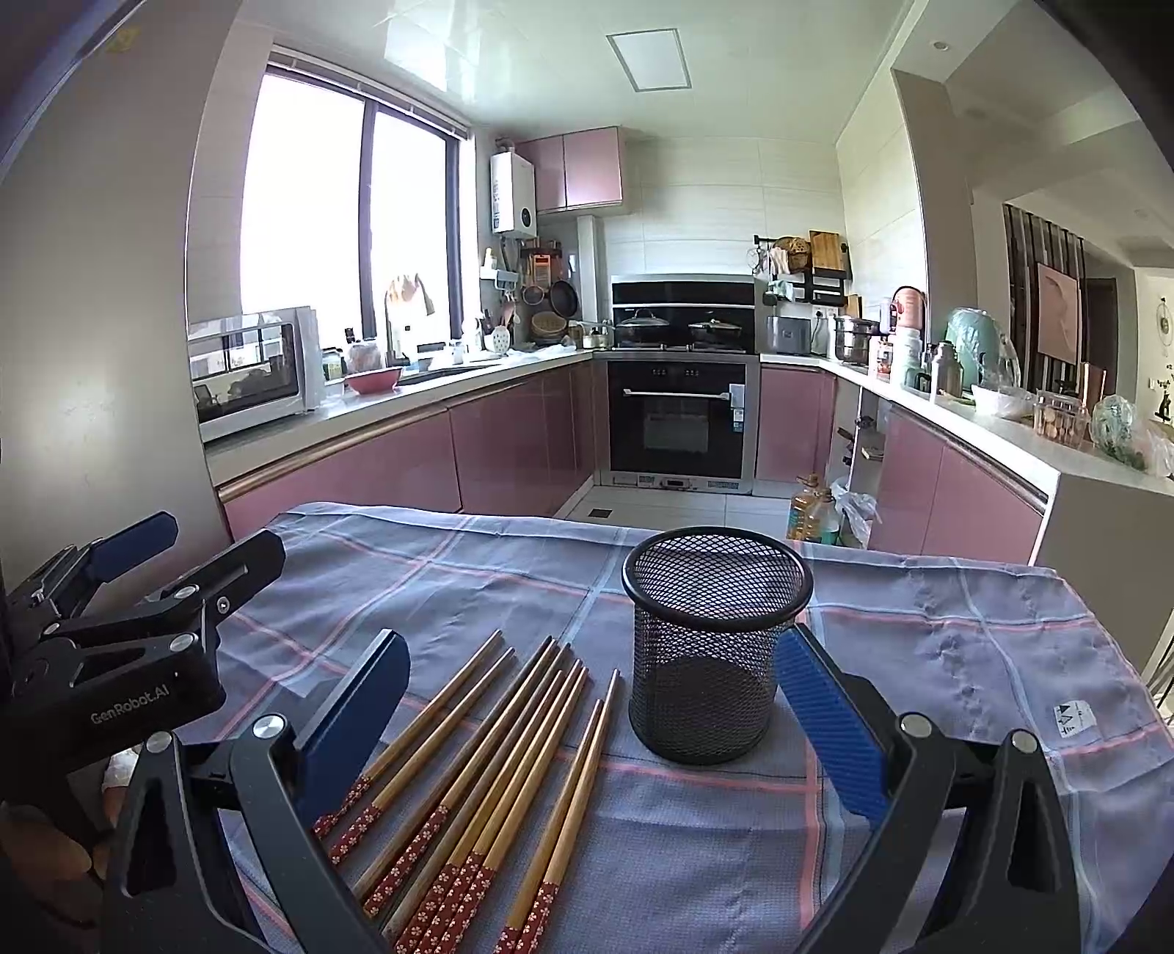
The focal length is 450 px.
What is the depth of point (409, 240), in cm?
177.4
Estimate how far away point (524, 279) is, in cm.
252.0
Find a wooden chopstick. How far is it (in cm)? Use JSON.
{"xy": [401, 743], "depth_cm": 20.7}
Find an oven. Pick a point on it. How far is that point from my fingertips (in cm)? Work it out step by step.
Where the fingertips would meet: pixel (592, 632), depth ≈ 12.9 cm
Oven: pixel (682, 412), depth ≈ 233.5 cm
Ahead = object depth - fingertip depth = 233.5 - 12.9 = 220.6 cm
Right of the fingertips ≈ 50.0 cm
Down from the fingertips ≈ -55.1 cm
Straight-line distance = √(ahead² + right² + down²) = √(220.6² + 50.0² + (-55.1)²) = 232.8 cm
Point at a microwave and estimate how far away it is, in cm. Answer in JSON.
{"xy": [254, 369], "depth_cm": 72.0}
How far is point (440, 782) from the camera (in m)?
0.19
